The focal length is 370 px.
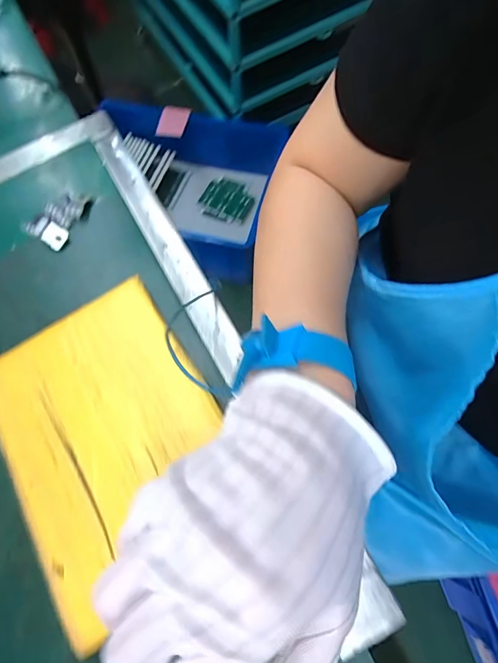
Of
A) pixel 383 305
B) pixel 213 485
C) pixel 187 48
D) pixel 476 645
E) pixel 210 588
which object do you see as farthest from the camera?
pixel 187 48

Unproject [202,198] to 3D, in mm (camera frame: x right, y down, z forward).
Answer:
(-162, -426, 1205)

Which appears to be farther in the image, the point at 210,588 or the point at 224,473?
the point at 224,473

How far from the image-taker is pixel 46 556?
21.0cm

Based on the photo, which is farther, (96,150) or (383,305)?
(96,150)

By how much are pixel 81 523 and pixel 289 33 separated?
1.204 m

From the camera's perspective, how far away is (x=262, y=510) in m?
0.146

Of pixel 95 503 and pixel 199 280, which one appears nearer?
pixel 95 503

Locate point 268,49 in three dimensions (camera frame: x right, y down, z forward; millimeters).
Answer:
(41, -737, 1011)

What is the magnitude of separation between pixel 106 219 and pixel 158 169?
1011 mm

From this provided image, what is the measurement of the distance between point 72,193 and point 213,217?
35.68 inches

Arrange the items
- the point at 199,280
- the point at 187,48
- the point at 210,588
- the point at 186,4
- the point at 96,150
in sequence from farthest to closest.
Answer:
the point at 187,48 > the point at 186,4 > the point at 96,150 > the point at 199,280 > the point at 210,588

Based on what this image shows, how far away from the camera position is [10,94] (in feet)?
1.175

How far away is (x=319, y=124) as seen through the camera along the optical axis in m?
0.250

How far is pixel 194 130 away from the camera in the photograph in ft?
3.638

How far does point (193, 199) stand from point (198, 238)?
31.3 centimetres

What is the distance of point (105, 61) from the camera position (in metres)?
1.465

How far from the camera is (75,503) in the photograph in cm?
21.5

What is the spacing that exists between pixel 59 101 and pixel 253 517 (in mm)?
431

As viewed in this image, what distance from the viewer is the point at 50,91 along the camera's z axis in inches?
14.11

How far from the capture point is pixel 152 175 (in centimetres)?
119.0

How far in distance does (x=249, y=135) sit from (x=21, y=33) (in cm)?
82.5

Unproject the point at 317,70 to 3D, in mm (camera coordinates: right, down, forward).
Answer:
(186, -758, 1140)
